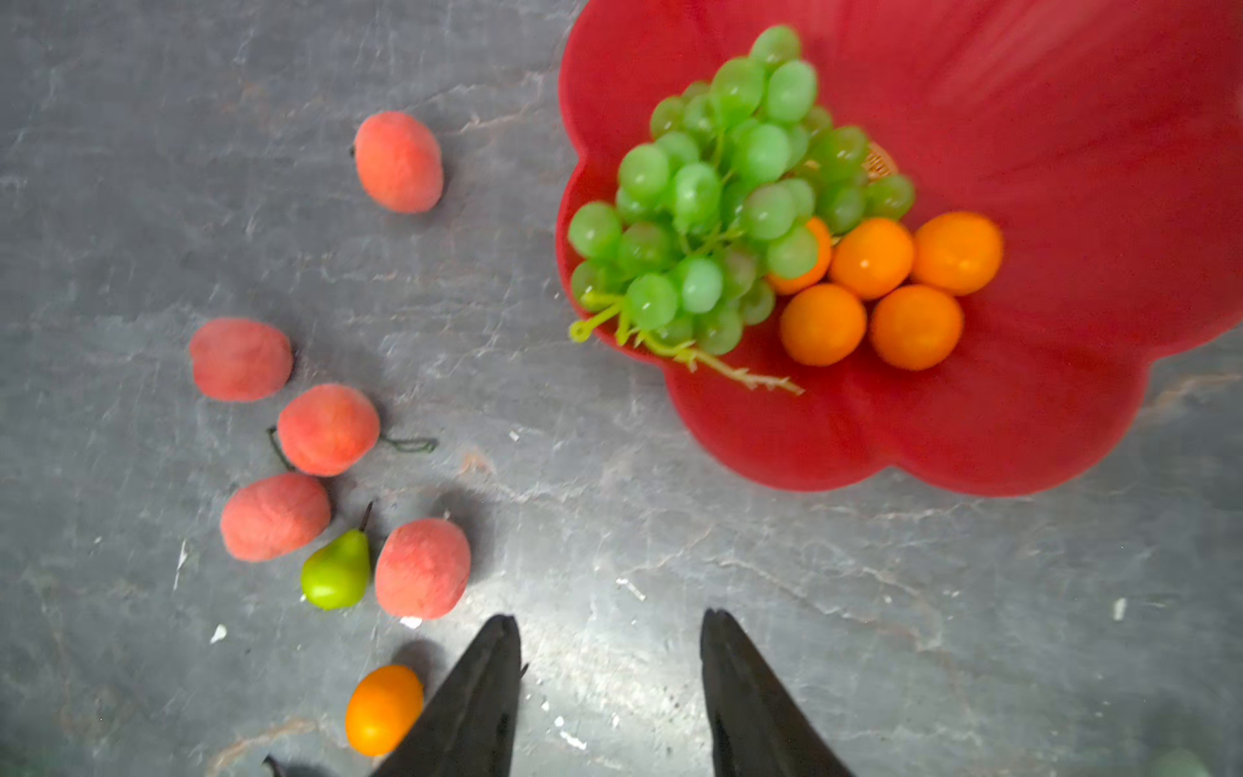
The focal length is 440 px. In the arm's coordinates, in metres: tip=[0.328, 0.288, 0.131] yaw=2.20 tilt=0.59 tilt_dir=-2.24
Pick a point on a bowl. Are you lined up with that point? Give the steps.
Bowl: pixel (1023, 376)
Spot straight below the gripper: (647, 522)
Error right in the image ≈ 0.145 m
Error up in the image ≈ 0.060 m
Image right, in the arm's axes = (cos(yaw), sin(yaw)) = (cos(2.20), sin(2.20)) = (-0.589, 0.808)
Image up, in the arm's axes = (-sin(yaw), cos(yaw)) = (-0.808, -0.589)
Move = error right × image right + error up × image up = 0.145 × (-0.589, 0.808) + 0.060 × (-0.808, -0.589) = (-0.134, 0.082) m
Goal = tip + move = (0.328, 0.288) + (-0.134, 0.082) = (0.194, 0.370) m
Distance to move = √((-0.134)² + 0.082²) = 0.157 m
Lined up (within 0.02 m)? 0.157 ≥ 0.02, so no
